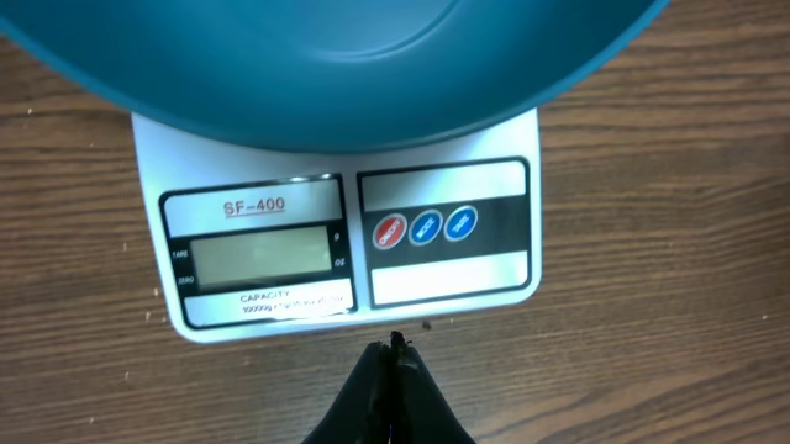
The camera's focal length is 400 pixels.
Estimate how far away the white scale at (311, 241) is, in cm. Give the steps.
True size ≈ 15.1 cm
Edges: (150, 228), (539, 225)
Size in pixels = √((539 - 150)² + (228 - 225)²) = 389 px
Depth = focal length · true size / size in pixels = 400 · 15.1 / 389 = 15.5 cm
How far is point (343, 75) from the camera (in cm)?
13.1
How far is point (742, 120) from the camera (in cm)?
18.9
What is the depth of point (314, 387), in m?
0.18
